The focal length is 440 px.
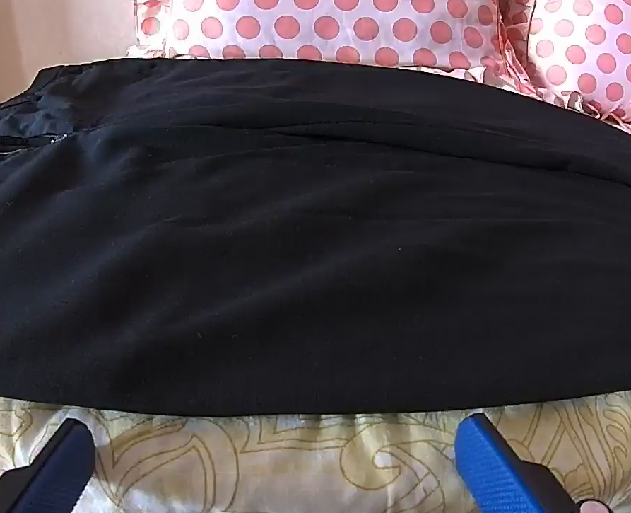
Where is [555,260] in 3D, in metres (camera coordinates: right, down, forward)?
(0.112, -0.001, 0.181)

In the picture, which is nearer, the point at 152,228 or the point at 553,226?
the point at 152,228

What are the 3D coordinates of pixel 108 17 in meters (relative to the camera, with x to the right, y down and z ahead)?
(-0.309, -0.385, 0.550)

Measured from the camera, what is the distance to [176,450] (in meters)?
0.101

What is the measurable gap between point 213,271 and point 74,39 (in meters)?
0.652

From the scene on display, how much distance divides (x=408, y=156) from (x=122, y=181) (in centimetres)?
16.2

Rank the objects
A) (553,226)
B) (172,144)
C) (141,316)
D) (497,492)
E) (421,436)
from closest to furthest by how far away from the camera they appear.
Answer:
(497,492)
(421,436)
(141,316)
(553,226)
(172,144)

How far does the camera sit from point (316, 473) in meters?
0.100

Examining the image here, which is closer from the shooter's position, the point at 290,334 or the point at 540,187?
the point at 290,334

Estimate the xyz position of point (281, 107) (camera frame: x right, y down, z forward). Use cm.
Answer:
(-2.0, -9.5, 26.5)

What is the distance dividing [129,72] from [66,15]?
29.8 cm

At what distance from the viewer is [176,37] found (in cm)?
46.8

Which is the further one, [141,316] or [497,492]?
[141,316]

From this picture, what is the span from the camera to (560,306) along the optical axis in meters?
0.156

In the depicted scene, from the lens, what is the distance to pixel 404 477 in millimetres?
102

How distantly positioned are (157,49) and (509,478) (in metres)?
0.588

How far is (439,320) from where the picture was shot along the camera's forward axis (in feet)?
0.473

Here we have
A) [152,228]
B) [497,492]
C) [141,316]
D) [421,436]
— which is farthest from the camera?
[152,228]

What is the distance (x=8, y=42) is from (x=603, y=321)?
33.69 inches

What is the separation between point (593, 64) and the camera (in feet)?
1.448

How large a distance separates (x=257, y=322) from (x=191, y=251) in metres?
0.047

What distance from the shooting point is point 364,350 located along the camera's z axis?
0.130 m

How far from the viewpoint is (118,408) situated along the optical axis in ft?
0.338
